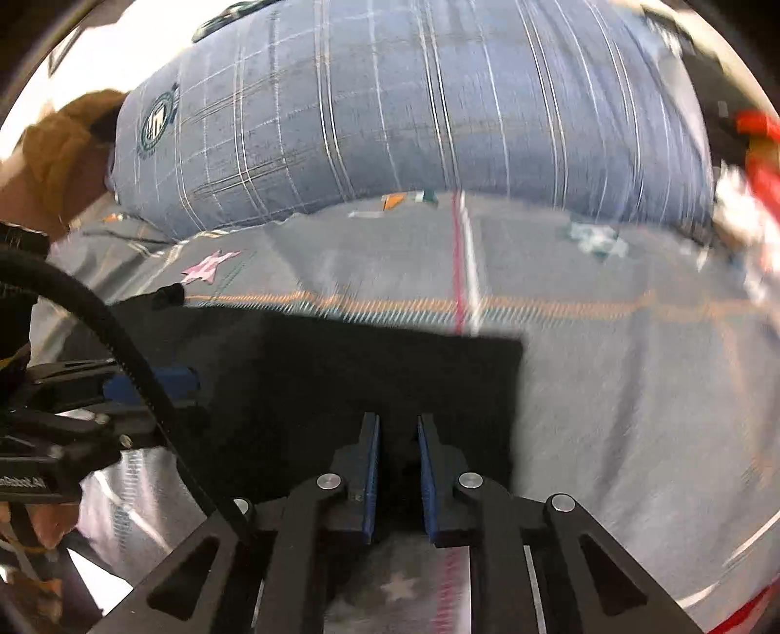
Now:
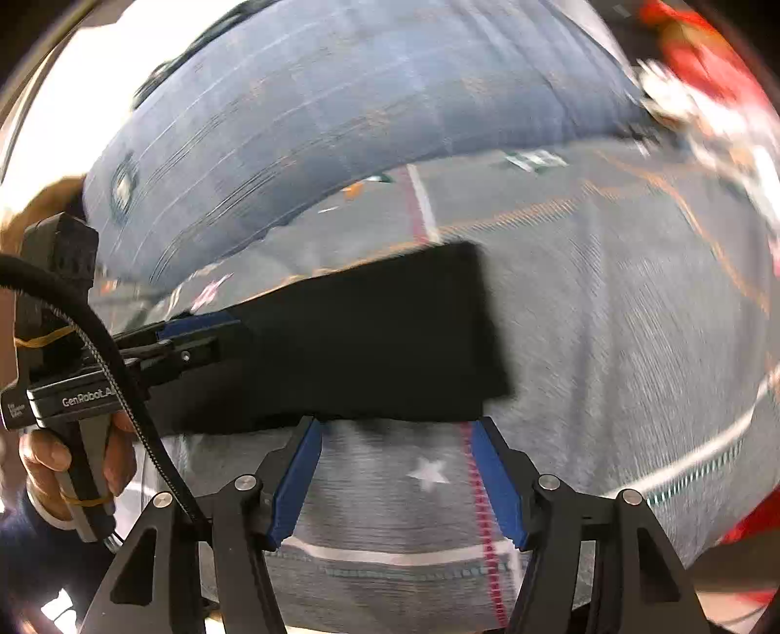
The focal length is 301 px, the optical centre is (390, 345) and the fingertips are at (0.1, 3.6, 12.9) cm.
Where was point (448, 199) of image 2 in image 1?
[499, 259]
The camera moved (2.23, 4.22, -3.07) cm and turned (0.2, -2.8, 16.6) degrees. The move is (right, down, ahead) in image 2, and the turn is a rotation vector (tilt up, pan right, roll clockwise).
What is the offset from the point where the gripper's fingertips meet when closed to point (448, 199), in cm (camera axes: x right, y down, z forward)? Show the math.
Match in image 1: (499, 259)
Lens distortion: significant, but it mostly cancels in the depth
Corrected for the turn = (499, 259) rotated by (-0.2, 2.8, -16.6) degrees = (486, 229)
Disparity in x = 486 - 448 = 38 px
Pixels from centre = 486 - 390 = 96 px
Depth = (focal length * move right - pixels from centre * move ahead) / disparity = (301 * 2.23 - 96 * (-3.07)) / 38 = (671.23 - (-294.72)) / 38 = 965.95 / 38 = 25.4 cm
Right of the camera ~ 5.4 cm
Down from the camera ~ -13.6 cm
Offset = (right, down, depth) - fingertips = (5.4, -13.6, 25.4) - (0.1, 3.6, 12.9) = (5.3, -17.2, 12.5) cm
Between the fingers? no
